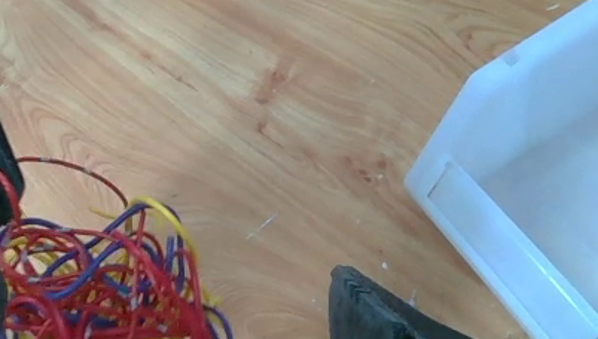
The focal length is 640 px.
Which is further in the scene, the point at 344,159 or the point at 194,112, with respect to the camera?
the point at 194,112

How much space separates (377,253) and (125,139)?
18.6 cm

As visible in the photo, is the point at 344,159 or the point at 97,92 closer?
the point at 344,159

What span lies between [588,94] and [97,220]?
0.278 meters

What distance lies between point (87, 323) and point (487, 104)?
19.4cm

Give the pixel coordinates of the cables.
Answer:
(112,338)

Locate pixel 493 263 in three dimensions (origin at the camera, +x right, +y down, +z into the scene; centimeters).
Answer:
(8.0, 4.0, 28.6)

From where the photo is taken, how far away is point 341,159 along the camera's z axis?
0.370m

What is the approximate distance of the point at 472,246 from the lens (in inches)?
11.50

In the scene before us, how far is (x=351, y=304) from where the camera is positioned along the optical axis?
12.7 cm

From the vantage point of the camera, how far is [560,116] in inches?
13.04

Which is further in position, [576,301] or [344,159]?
[344,159]

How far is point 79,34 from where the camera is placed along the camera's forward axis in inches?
18.93

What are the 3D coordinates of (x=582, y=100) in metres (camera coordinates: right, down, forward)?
(0.132, -0.032, 0.331)

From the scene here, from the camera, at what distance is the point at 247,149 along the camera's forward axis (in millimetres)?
389

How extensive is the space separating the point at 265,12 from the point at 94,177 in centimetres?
16.0

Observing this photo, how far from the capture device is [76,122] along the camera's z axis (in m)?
0.437

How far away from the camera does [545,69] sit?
288mm
